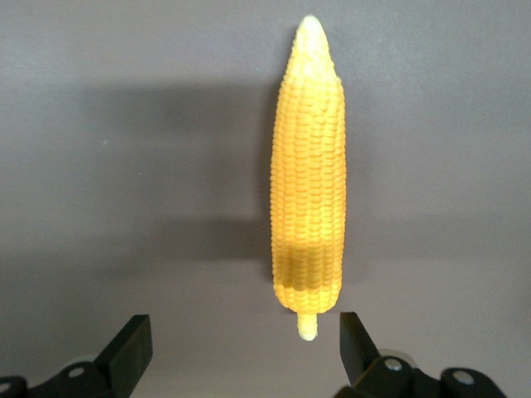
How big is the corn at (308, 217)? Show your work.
Real span ≈ 21.6 cm
Endpoints: (308, 16), (308, 340)
Apparent span = 340 - 16 = 324 px
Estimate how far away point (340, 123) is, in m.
0.185
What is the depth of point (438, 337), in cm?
27.3
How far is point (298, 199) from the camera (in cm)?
19.3
